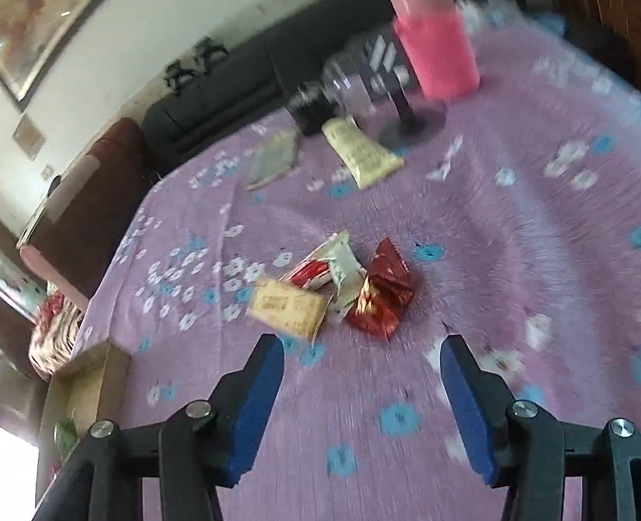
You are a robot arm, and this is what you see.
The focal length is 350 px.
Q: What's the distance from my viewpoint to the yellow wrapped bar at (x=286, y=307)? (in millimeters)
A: That's 278 mm.
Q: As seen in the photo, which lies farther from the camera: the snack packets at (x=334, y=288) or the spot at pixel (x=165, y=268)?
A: The spot at pixel (x=165, y=268), it's more distant.
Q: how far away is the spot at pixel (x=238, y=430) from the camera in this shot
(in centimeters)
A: Around 7.5 cm.
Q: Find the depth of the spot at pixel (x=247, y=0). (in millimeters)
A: The camera is 1219 mm from the spot at pixel (x=247, y=0).
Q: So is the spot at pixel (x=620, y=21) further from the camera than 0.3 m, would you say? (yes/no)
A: yes
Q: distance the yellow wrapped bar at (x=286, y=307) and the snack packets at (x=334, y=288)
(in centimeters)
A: Somewhere around 4.2 cm.
